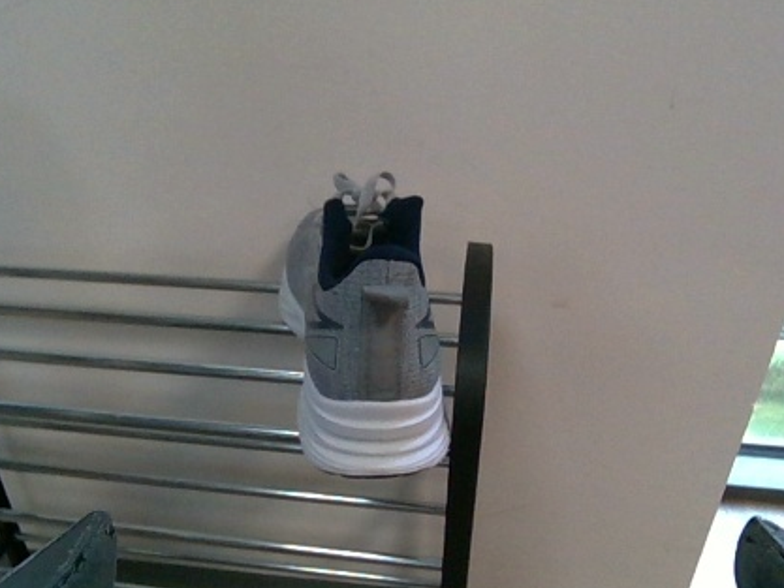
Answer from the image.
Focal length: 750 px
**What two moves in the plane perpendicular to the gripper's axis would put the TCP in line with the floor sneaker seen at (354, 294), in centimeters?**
1.4cm left and 7.3cm down.

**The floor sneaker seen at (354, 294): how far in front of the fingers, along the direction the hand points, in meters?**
Roughly 0.242m.

